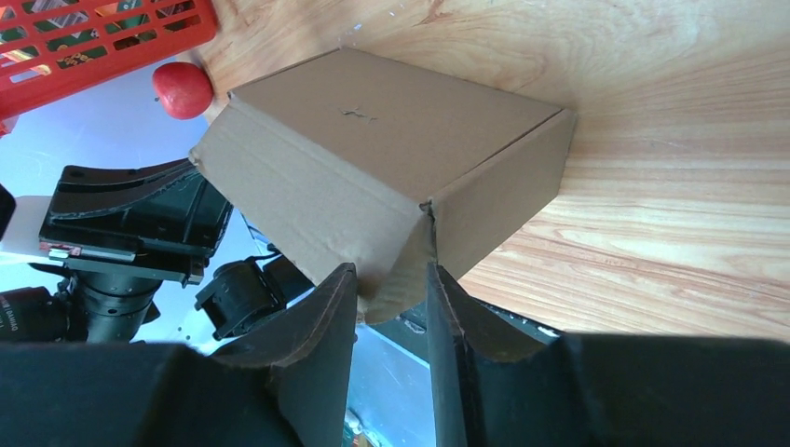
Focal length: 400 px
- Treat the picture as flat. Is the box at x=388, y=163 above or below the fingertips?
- above
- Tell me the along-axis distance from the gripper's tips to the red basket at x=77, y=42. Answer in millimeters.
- 276 millimetres
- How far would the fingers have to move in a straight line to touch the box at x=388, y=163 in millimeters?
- 43 millimetres
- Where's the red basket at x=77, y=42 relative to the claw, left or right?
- left
